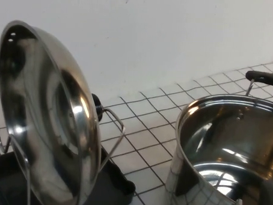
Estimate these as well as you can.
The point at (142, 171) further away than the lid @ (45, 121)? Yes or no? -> yes
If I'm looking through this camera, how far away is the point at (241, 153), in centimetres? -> about 54.3 cm
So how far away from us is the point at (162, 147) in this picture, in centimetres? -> about 61.1 cm
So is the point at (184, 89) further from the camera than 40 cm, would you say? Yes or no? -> yes
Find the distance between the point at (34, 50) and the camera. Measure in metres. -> about 0.420 m
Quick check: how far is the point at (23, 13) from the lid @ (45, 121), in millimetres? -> about 163 mm
